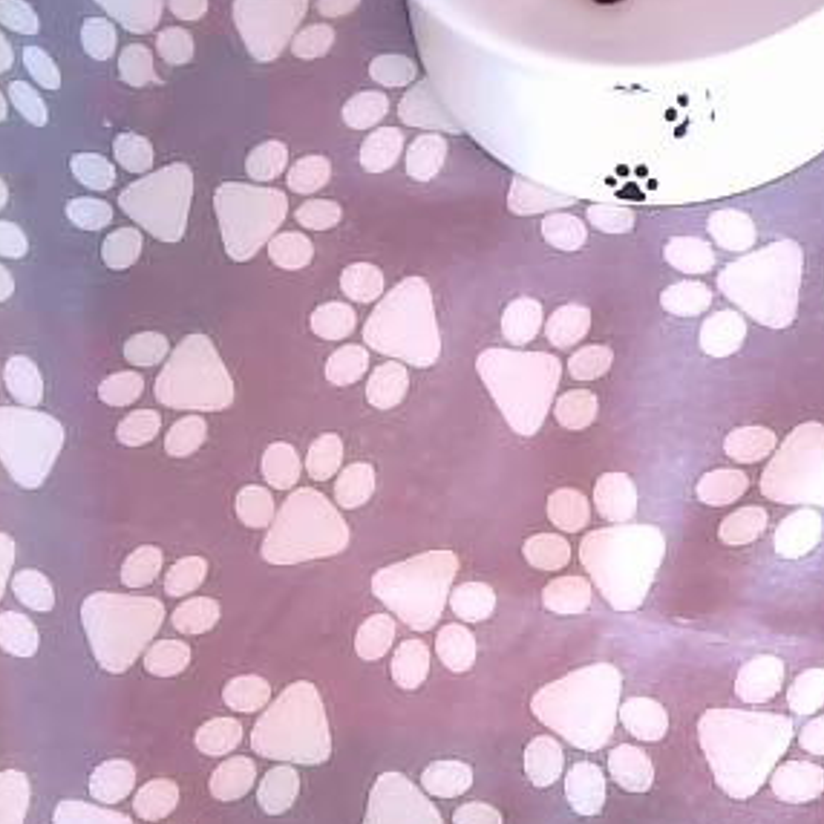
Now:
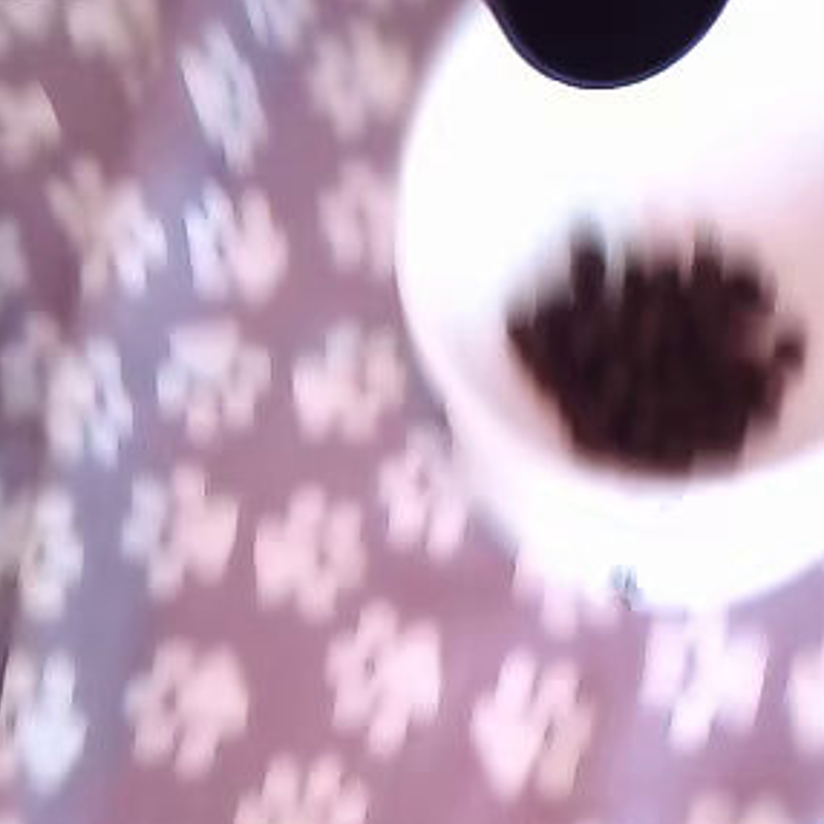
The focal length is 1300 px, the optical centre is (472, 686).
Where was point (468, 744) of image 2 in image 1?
[478, 388]
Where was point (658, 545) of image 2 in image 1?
[672, 128]
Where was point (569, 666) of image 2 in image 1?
[580, 286]
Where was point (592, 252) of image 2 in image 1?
out of view
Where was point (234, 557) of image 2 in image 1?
[196, 213]
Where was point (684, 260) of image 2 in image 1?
out of view
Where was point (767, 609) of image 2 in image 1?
[802, 188]
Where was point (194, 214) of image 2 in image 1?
out of view
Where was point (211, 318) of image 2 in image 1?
out of view
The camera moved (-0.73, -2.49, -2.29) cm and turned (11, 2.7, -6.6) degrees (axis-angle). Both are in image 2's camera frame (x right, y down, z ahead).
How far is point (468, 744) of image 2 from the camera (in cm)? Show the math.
Match in image 1: (478, 388)
Lens distortion: small
Without the rotation = (478, 388) rotated by (-11, -2.7, 6.6) degrees = (436, 641)
Disparity in y = 641 − 744 = -103 px
Pixels from centre = 641 − 686 = -45 px
Depth = (focal length × move down − pixels from centre × move ahead) / disparity = (1300 × (-2.49) − (-45) × (-2.29)) / (-103) = (-3237 − 103.05) / (-103) = -3340.05 / (-103) = 32.4 cm
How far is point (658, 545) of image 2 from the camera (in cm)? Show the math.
Match in image 1: (672, 128)
Lens distortion: small
Without the rotation = (672, 128) rotated by (-11, -2.7, 6.6) degrees = (645, 427)
Disparity in y = 427 − 545 = -118 px
Pixels from centre = 427 − 686 = -259 px
Depth = (focal length × move down − pixels from centre × move ahead) / disparity = (1300 × (-2.49) − (-259) × (-2.29)) / (-118) = (-3237 − 593.11) / (-118) = -3830.11 / (-118) = 32.5 cm
